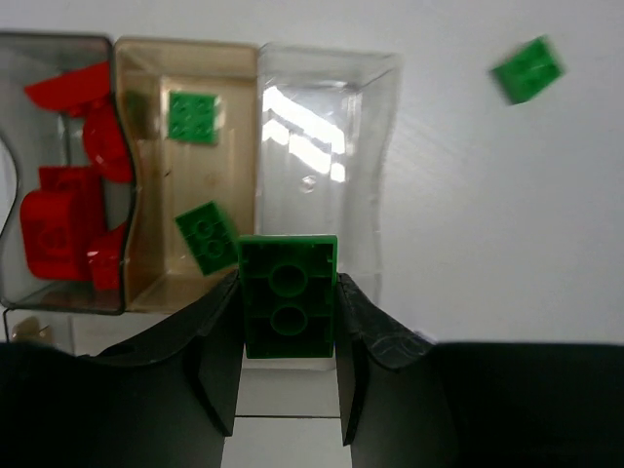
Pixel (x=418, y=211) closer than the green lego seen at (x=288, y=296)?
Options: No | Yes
No
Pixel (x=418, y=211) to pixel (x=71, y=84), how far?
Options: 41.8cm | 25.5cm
25.5cm
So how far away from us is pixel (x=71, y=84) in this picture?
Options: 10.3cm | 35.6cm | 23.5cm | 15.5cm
23.5cm
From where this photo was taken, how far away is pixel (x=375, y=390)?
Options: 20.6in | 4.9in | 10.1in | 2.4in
2.4in
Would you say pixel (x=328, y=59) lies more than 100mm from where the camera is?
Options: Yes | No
Yes
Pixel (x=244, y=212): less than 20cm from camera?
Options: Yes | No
No
